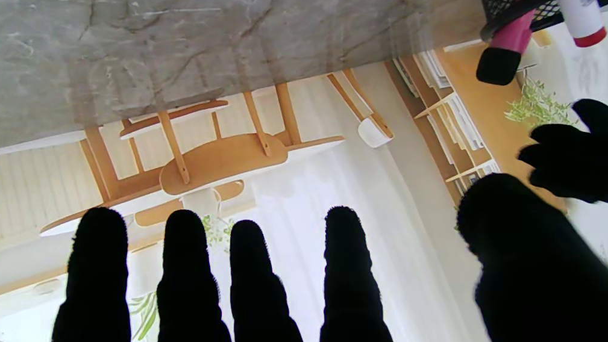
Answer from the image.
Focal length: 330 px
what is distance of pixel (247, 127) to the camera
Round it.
47 cm
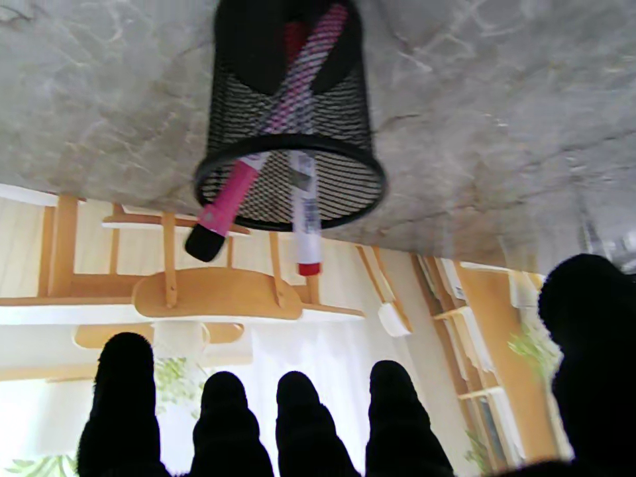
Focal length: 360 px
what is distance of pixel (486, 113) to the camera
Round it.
27 cm
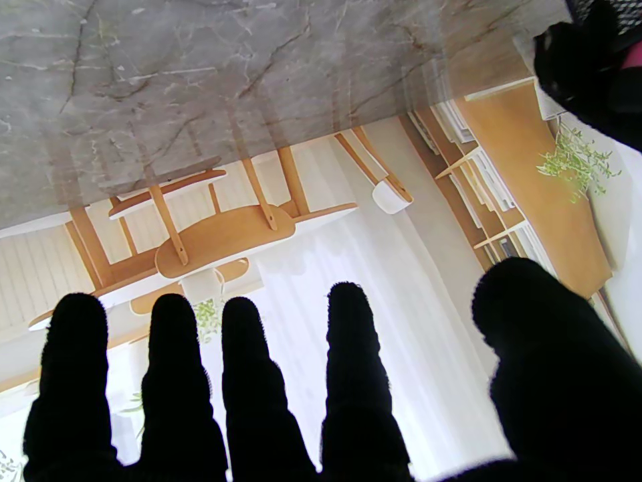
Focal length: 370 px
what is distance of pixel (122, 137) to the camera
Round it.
28 cm
